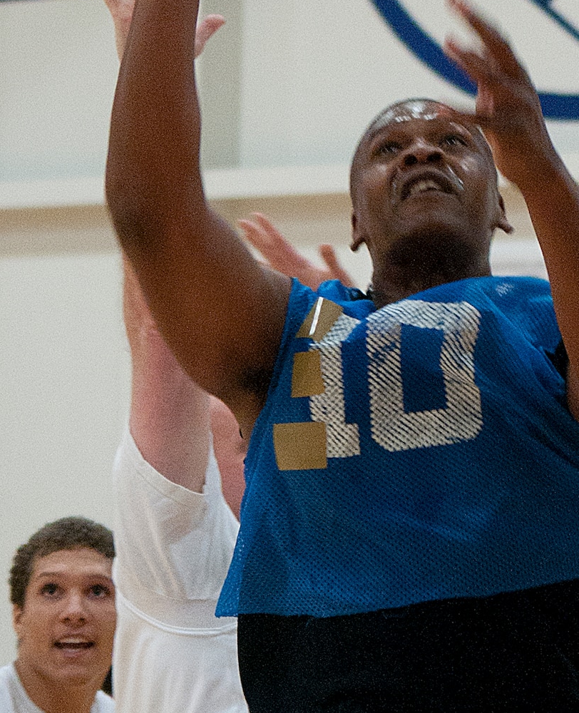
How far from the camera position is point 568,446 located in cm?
201

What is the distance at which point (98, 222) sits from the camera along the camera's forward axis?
1152cm

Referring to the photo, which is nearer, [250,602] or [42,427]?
[250,602]

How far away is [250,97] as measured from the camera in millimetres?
11303

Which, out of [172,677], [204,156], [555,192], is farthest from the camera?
[204,156]

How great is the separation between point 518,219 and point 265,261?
688cm

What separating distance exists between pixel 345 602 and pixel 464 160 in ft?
2.09

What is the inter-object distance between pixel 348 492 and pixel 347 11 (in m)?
9.23

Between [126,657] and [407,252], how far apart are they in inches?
43.0

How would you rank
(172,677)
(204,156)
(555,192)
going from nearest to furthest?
(555,192)
(172,677)
(204,156)

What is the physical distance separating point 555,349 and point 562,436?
13cm

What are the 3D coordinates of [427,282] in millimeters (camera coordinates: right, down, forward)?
(174, -93, 2279)

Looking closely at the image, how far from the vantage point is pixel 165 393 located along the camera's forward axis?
115 inches

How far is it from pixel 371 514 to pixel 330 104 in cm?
921

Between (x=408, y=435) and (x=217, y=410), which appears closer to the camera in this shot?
(x=408, y=435)

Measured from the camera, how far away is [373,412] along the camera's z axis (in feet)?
6.75

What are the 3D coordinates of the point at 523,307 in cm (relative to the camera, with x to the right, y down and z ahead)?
(28, -6, 215)

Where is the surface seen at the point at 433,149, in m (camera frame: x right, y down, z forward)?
(0.18, -0.26, 2.31)

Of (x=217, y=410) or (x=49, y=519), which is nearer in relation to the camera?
(x=217, y=410)

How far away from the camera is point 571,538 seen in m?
1.99

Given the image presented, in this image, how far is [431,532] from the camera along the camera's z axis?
1990 mm

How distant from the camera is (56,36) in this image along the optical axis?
38.4ft

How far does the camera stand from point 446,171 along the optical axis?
230cm
